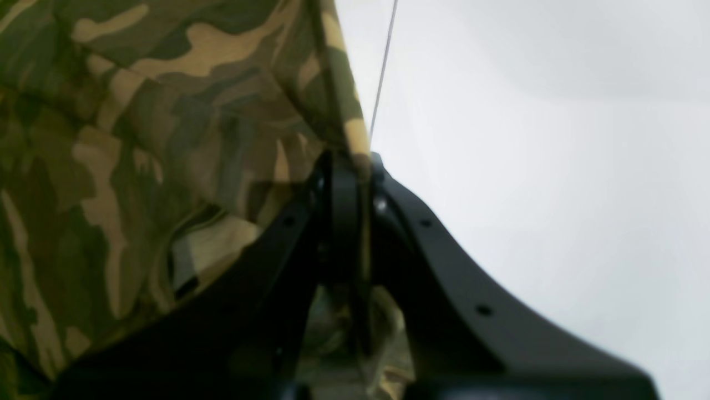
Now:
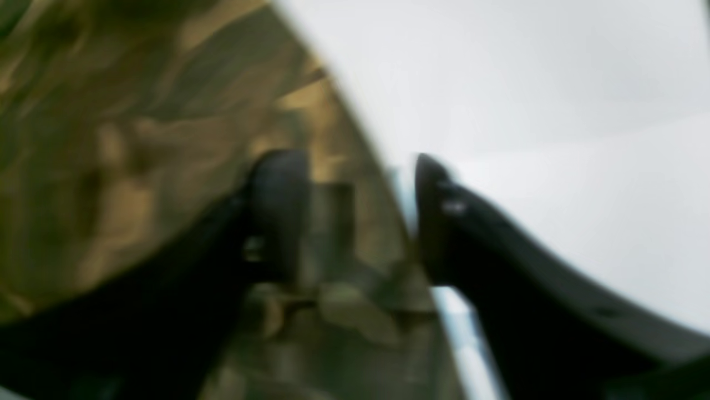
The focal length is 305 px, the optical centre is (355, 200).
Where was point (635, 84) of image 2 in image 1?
out of view
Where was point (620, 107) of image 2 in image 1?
out of view
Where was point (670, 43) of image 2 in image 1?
out of view
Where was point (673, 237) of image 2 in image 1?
out of view
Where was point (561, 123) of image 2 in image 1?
[701, 72]
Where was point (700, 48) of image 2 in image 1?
out of view
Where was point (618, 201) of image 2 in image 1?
out of view
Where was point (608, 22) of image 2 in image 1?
out of view
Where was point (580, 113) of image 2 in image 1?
out of view
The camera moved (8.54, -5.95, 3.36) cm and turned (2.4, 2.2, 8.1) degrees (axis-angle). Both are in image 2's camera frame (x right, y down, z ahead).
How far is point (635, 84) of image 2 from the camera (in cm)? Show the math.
In image 1: out of view, so can't triangulate
Depth ≈ 17.1 cm
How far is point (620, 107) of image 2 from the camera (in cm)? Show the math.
In image 1: out of view, so can't triangulate
Depth ≈ 17.0 cm
